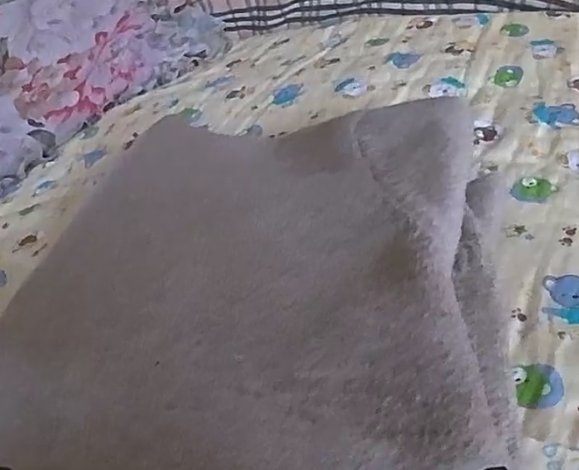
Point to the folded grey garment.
(252, 371)
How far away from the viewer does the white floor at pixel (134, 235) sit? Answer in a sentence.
The camera can't see the white floor from here.
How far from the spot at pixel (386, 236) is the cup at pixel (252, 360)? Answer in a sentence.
I don't see any cup in this image.
